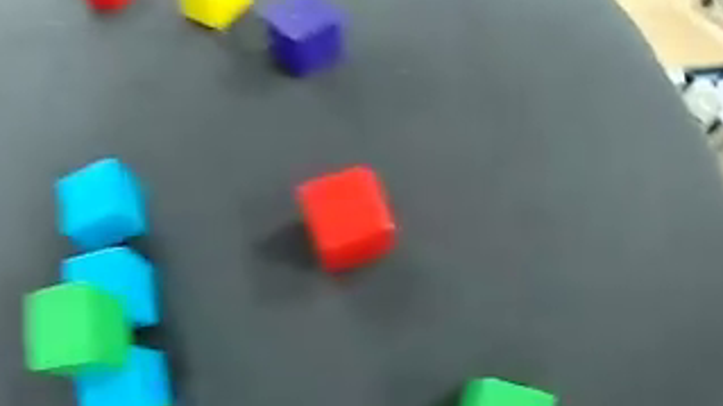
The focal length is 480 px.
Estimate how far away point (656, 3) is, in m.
1.290
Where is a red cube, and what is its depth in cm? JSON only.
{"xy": [343, 203], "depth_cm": 19.2}
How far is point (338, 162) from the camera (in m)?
0.231
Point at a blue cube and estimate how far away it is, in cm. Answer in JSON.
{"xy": [103, 200], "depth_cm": 19.5}
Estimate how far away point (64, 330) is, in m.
0.147
